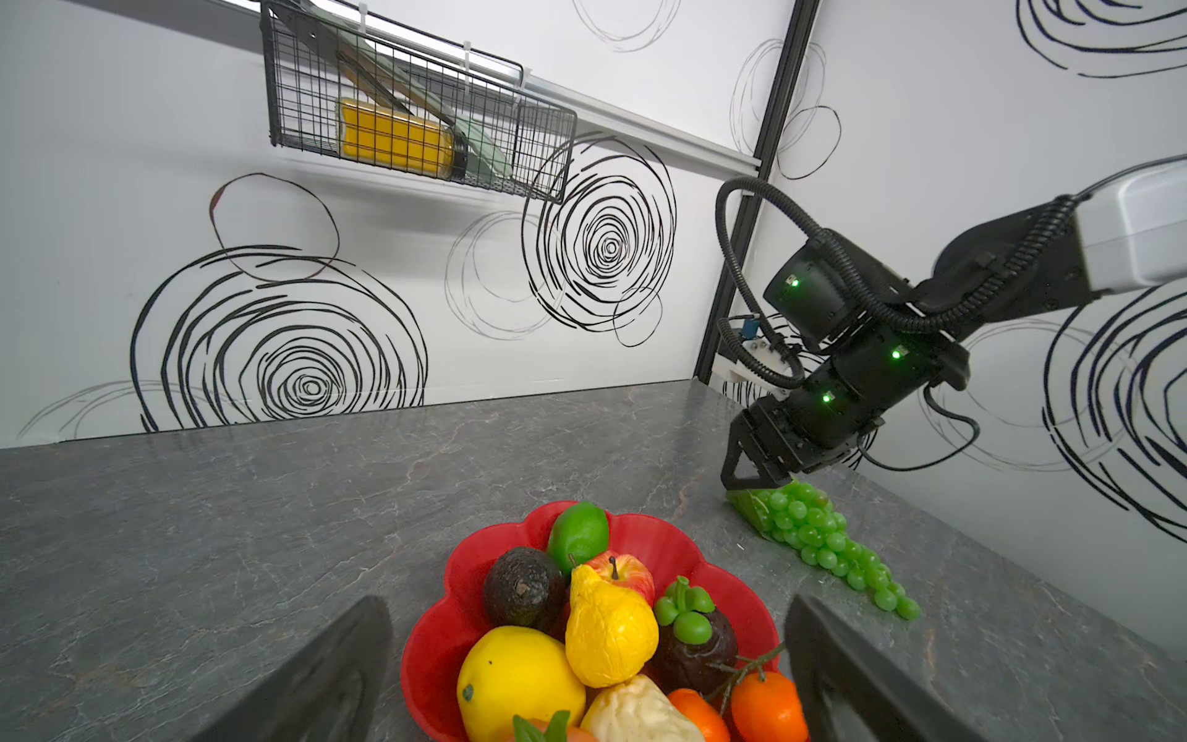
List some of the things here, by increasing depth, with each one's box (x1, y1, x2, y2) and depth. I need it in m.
red bowl: [401, 501, 780, 742]; 0.260 m
dark avocado: [483, 547, 567, 633]; 0.269 m
dark avocado: [647, 610, 738, 694]; 0.277 m
red apple: [587, 550, 655, 605]; 0.307 m
green lime: [546, 502, 609, 577]; 0.338 m
yellow container: [339, 98, 466, 179]; 0.354 m
green grape bunch: [728, 480, 921, 621]; 0.454 m

